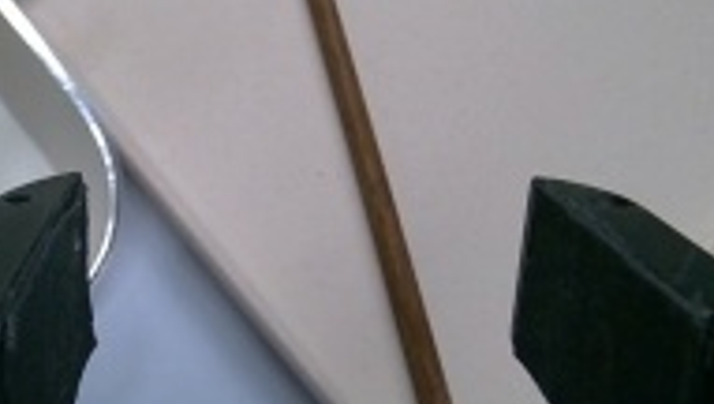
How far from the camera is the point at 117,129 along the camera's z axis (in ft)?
0.577

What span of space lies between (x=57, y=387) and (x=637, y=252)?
0.210ft

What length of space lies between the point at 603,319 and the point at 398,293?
0.118m

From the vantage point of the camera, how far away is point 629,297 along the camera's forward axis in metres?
0.087

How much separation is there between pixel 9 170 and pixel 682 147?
21.0 centimetres

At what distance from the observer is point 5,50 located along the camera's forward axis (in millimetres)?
163

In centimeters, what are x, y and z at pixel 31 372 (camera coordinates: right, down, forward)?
(-3.3, 1.7, 7.7)

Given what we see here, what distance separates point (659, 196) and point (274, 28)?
13.6cm

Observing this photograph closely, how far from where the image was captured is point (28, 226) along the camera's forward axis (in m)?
0.087

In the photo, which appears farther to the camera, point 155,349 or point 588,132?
point 588,132

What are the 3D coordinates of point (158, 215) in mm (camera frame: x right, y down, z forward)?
(-46, 3, 182)

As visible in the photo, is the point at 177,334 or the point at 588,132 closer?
the point at 177,334

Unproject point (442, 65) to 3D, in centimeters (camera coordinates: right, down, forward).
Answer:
(2.3, -3.8, 23.4)

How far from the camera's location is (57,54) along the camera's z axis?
0.175 m

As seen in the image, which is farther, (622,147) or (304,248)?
(622,147)

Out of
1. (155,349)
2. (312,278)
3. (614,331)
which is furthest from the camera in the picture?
(312,278)

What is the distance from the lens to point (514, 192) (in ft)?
0.780

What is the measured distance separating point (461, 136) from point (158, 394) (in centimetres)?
11.0

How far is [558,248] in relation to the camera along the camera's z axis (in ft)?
0.333

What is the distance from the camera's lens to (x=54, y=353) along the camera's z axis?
3.37 inches

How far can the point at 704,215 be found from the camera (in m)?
0.278

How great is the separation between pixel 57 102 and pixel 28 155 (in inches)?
0.58

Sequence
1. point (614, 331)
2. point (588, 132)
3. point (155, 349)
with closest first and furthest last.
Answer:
1. point (614, 331)
2. point (155, 349)
3. point (588, 132)
